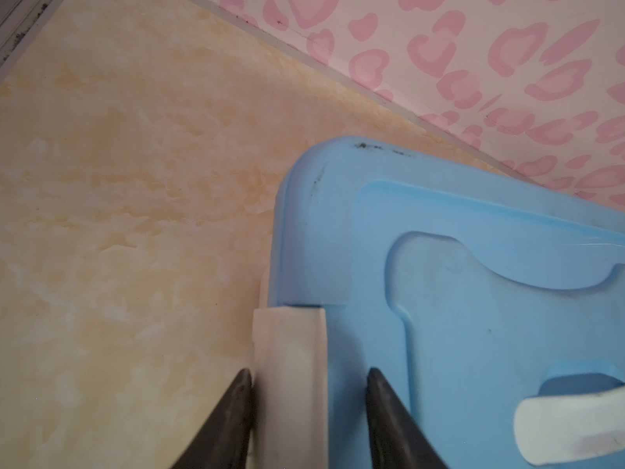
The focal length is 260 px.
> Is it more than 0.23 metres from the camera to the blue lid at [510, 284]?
Nope.
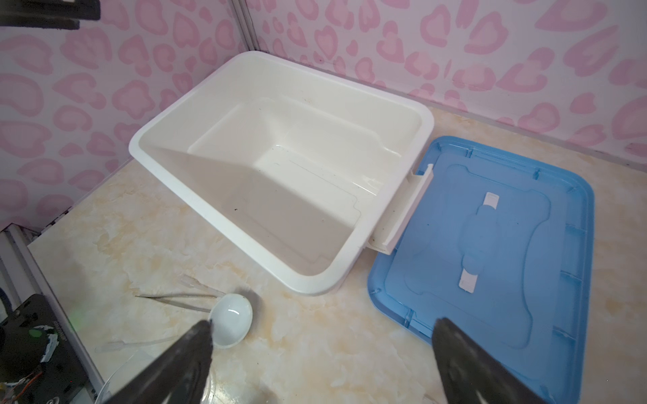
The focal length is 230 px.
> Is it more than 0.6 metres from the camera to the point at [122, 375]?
Nope.
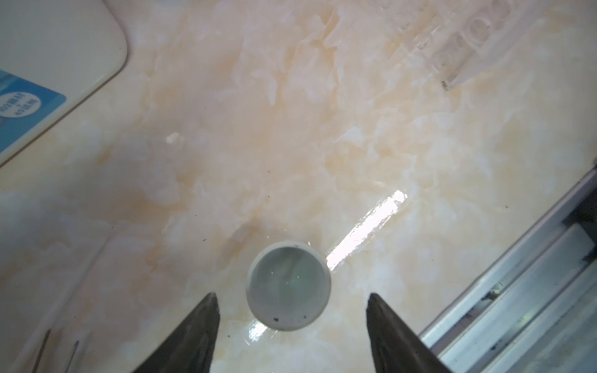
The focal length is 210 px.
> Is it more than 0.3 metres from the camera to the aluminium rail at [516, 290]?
Nope.
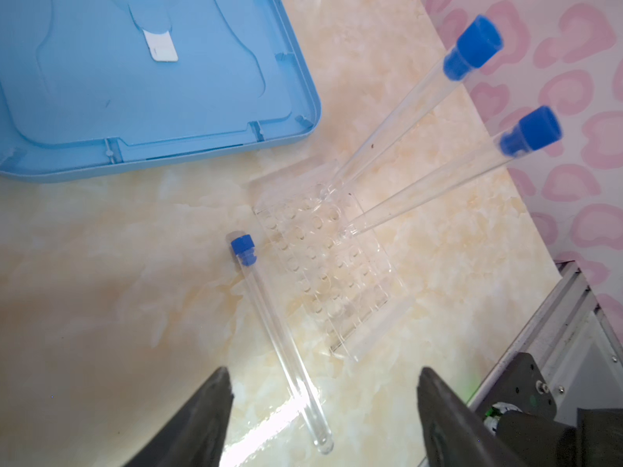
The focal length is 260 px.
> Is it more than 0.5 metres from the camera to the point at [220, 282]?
Nope.
